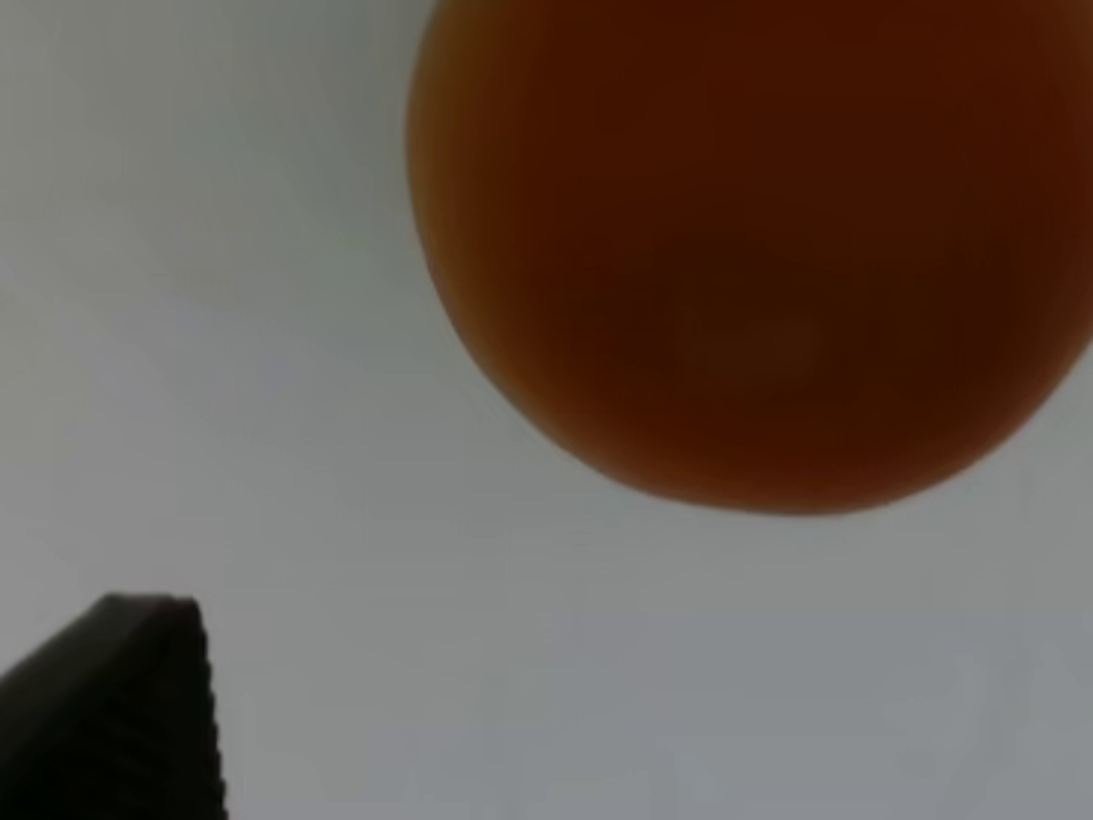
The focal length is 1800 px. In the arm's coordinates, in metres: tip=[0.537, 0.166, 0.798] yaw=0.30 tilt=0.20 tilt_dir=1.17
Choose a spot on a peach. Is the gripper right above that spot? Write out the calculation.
Peach: at (776, 144)
Where the gripper would land: (757, 472)
Gap right in the picture: about 0.002 m
Gap up in the picture: about 0.029 m
Picture right, in the arm's axes = (cos(yaw), sin(yaw)) = (cos(0.30), sin(0.30)) = (0.955, 0.296)
Picture up, in the arm's axes = (-sin(yaw), cos(yaw)) = (-0.296, 0.955)
Move = gap right * picture right + gap up * picture up = 0.002 * (0.955, 0.296) + 0.029 * (-0.296, 0.955) = (-0.007, 0.028) m
Goal = tip + move = (0.537, 0.166) + (-0.007, 0.028) = (0.530, 0.194) m
Length of the move = sqrt((-0.007)^2 + 0.028^2) = 0.029 m
Lined up (within 0.02 m)? 0.029 >= 0.02, so no
